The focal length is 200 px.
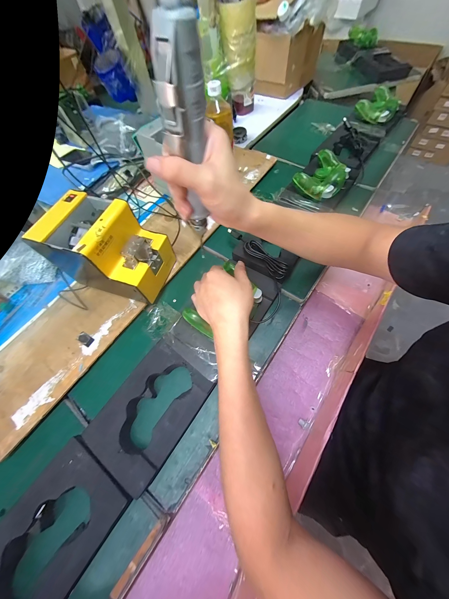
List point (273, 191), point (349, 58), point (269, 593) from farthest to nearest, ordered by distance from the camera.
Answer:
point (349, 58) > point (273, 191) > point (269, 593)

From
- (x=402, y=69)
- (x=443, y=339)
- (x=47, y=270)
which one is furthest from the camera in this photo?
(x=402, y=69)

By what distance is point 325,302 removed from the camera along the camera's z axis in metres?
0.501

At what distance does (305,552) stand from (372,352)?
114.5 centimetres

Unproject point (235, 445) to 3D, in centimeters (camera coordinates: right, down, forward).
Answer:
(1.3, 16.4, 22.3)

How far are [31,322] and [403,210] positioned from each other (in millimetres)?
1015

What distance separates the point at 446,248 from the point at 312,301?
293 mm

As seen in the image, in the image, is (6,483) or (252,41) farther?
(252,41)

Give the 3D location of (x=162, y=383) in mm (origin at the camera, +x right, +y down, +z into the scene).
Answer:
(-113, 152, 359)

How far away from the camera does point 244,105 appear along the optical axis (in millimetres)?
734

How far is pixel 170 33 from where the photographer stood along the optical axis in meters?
0.132

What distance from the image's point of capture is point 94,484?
0.274 meters

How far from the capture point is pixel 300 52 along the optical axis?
0.695 metres

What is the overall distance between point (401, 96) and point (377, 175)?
0.650 m

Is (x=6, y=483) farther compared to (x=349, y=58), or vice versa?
(x=349, y=58)

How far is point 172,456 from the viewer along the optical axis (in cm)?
30.5

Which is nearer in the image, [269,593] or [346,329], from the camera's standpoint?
[269,593]

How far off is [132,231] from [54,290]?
0.807 feet

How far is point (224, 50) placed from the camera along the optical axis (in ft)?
1.595

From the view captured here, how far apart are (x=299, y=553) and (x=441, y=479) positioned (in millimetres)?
143

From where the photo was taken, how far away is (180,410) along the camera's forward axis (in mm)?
311

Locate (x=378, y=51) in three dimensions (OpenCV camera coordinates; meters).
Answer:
(0.657, -1.056, 0.846)

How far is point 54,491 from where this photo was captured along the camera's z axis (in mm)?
274
